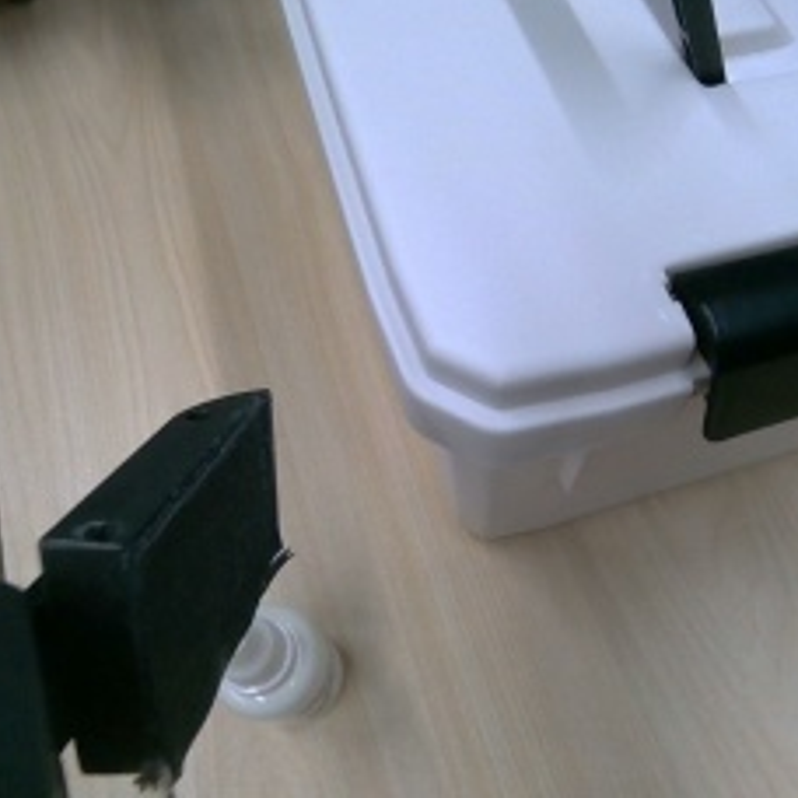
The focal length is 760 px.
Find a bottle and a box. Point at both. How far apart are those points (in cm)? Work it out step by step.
Bottle: pixel (281, 677), depth ≈ 19.6 cm
Box: pixel (673, 260), depth ≈ 15.2 cm
Offset in the image plane ≈ 13.5 cm
Depth offset = 19.6 - 15.2 = 4.4 cm
Straight-line distance = sqrt(offset in the image plane^2 + depth offset^2) = sqrt(13.5^2 + 4.4^2) = 14.2 cm
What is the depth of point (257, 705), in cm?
20.1
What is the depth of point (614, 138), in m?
0.166
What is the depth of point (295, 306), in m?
0.318
